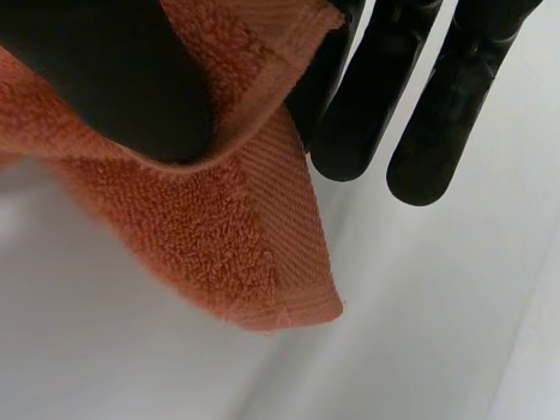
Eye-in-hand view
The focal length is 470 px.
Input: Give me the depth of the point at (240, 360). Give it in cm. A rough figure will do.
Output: 19
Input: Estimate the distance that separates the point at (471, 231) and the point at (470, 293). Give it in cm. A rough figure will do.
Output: 4
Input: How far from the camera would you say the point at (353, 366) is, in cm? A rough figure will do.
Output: 21
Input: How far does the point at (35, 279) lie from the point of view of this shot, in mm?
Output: 166
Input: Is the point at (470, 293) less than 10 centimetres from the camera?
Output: no
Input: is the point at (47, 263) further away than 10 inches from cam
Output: no
